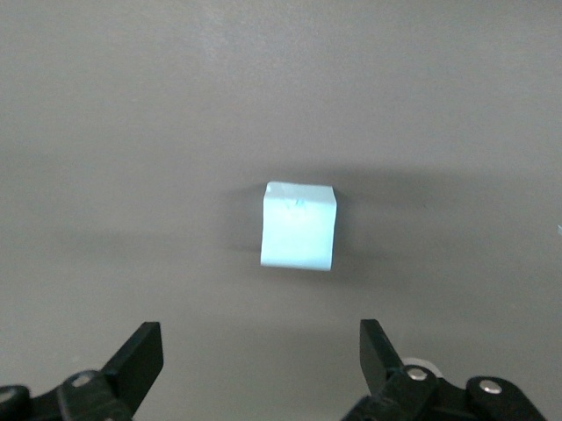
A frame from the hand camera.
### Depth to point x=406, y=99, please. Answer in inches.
Looks like 11.6in.

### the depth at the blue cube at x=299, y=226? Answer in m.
Approximately 0.270m.

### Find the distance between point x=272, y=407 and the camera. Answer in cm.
40.9cm or so.

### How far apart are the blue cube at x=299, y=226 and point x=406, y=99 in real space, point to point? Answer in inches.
Around 5.7in.

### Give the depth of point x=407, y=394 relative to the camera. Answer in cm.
Looks like 9.6cm.

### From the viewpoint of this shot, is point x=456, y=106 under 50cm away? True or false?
true

